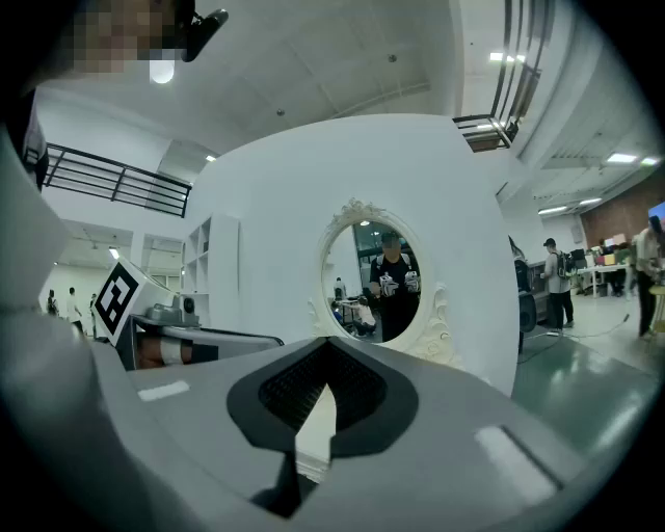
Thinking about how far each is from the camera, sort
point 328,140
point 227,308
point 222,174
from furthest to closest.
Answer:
1. point 222,174
2. point 227,308
3. point 328,140

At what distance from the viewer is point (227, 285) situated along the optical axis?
42.78 inches

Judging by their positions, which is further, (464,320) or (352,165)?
(352,165)

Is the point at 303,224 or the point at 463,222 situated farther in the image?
the point at 303,224

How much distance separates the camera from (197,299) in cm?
107.2

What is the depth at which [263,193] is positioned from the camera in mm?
1120

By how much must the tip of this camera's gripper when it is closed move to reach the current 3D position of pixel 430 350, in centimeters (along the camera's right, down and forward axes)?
(38.2, 28.2, 37.6)

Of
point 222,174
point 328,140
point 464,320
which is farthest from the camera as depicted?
point 222,174

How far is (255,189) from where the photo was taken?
3.888ft

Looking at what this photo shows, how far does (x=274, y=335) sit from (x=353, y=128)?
1391 mm

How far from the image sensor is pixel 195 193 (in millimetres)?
2091

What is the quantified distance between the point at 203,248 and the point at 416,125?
170.1cm

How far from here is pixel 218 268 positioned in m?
1.042

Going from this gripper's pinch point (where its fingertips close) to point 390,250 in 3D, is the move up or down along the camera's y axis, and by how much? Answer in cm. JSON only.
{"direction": "up", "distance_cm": 9.8}

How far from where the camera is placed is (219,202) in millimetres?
1487

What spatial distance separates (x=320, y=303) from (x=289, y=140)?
1257 mm

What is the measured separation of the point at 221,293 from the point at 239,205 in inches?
31.03

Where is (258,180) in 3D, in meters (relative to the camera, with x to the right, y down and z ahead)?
(-0.614, -0.690, 1.182)

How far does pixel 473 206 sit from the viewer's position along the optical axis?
499mm

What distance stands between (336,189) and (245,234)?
82.5cm

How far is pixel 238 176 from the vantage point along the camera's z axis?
1.371m

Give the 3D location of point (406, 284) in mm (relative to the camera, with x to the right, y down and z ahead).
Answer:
(312, 94, 602)

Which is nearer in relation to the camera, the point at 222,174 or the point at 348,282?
the point at 348,282

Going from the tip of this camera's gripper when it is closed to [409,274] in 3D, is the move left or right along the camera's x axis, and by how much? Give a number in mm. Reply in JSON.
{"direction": "right", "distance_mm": 330}

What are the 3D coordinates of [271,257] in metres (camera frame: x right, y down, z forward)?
(-0.390, -0.028, 1.006)

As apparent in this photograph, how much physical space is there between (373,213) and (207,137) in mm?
4653

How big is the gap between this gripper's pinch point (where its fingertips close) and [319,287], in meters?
0.665
